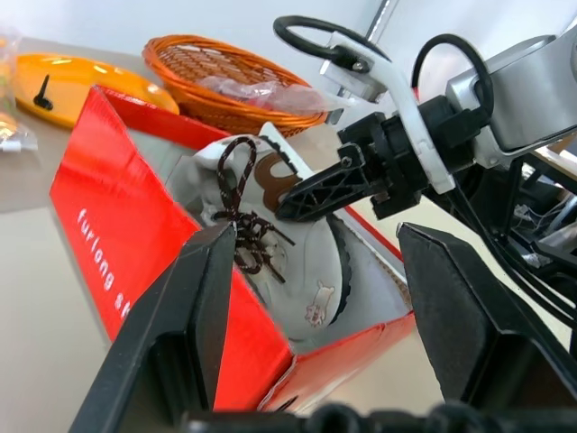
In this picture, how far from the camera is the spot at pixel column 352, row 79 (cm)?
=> Around 19.2 centimetres
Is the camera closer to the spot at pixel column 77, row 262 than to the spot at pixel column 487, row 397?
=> No
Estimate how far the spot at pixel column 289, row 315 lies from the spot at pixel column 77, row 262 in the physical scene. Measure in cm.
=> Around 14.5 centimetres
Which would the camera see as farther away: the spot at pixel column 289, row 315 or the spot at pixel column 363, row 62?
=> The spot at pixel column 289, row 315
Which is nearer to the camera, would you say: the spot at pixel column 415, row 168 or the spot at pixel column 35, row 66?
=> The spot at pixel column 415, row 168
